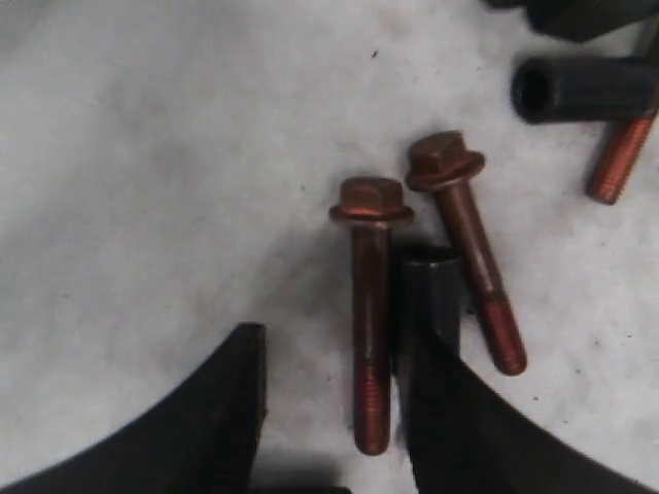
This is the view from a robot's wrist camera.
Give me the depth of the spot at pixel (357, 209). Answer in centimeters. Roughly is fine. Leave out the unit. 11
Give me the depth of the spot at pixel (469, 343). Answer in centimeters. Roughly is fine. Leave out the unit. 15
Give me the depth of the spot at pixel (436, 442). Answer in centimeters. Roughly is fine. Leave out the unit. 9
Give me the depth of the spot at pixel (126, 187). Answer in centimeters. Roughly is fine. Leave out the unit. 11
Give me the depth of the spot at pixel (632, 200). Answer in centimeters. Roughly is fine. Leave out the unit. 16
